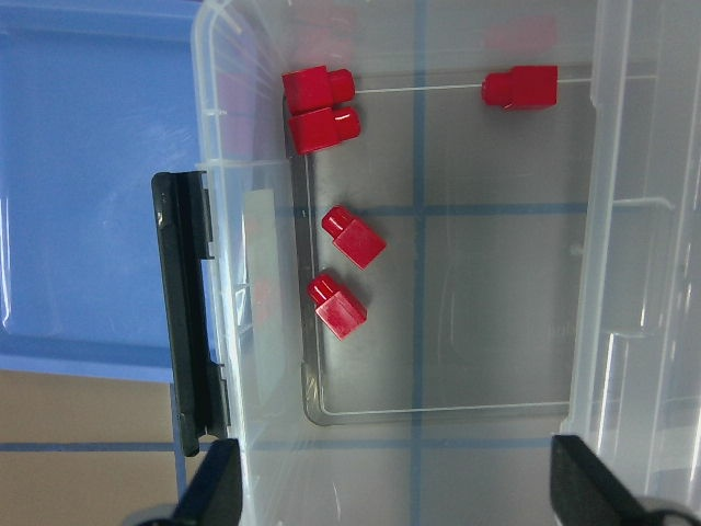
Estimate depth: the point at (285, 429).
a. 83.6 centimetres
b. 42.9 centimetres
b.
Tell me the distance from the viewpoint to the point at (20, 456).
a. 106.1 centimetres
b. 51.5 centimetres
b.
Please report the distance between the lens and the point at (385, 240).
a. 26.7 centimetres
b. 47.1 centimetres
b.
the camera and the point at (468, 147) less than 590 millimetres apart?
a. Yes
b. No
a.
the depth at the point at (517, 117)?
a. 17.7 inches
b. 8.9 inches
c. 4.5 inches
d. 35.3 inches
a.
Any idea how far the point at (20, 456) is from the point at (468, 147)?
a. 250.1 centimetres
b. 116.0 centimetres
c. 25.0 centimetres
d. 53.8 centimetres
d.
